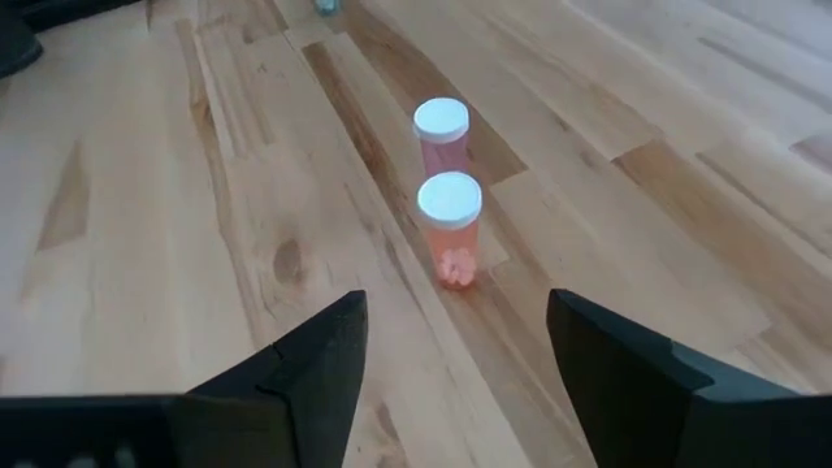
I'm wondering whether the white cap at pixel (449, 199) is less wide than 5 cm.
yes

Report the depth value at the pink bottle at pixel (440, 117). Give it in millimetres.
approx. 203 mm

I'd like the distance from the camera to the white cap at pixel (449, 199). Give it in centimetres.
approx. 17.2 cm

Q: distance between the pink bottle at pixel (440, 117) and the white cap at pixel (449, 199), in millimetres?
approx. 52 mm

